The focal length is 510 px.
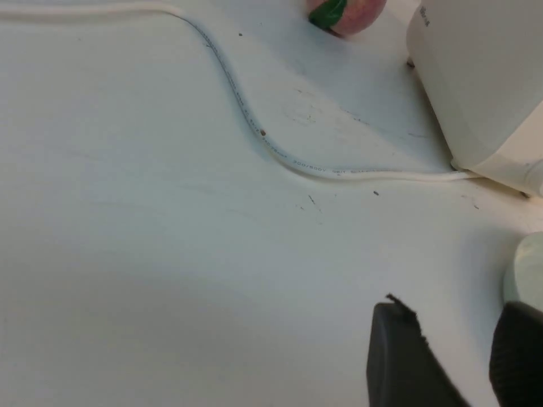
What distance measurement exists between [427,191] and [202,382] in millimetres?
246

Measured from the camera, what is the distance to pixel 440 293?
30.9 cm

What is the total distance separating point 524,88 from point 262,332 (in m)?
0.266

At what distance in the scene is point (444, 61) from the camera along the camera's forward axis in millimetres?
453

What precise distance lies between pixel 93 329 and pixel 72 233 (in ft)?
0.152

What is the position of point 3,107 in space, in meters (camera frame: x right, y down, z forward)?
(-0.130, -0.046, 0.245)

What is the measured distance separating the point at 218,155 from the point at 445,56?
0.849 feet

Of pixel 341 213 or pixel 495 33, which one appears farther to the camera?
pixel 495 33

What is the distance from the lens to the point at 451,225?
1.209ft

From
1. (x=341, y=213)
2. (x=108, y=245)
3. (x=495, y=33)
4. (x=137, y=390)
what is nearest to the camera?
(x=137, y=390)

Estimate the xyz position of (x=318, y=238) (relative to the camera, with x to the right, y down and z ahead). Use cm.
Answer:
(2.7, 2.0, 29.1)

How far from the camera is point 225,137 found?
0.312 meters

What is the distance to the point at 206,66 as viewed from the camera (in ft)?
1.172

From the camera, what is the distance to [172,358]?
0.201 m

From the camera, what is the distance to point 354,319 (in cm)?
26.2

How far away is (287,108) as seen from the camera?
1.216 feet

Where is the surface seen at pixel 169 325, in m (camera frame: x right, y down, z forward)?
(-0.042, 0.050, 0.209)

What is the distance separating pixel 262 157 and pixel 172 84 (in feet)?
0.244

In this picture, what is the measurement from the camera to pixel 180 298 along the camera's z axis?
22.0 centimetres

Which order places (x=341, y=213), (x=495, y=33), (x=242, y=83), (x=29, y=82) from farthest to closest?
(x=495, y=33)
(x=242, y=83)
(x=341, y=213)
(x=29, y=82)

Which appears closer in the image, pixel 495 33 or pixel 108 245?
pixel 108 245

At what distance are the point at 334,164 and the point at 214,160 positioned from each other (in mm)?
96

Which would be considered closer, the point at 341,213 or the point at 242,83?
the point at 341,213
